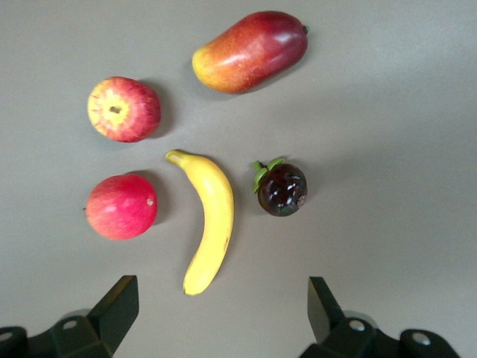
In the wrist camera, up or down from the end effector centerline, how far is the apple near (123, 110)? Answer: A correction of 4.9 inches up.
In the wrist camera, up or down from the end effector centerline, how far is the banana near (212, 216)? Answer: A correction of 0.2 inches up.
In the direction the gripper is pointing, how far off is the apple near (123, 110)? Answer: The apple near (123, 110): 5.5 inches.
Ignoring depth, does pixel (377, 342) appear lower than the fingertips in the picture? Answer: Yes.
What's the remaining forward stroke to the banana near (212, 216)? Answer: 7.1 inches forward.
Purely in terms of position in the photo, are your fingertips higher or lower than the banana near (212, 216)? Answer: The fingertips are lower in the photo.
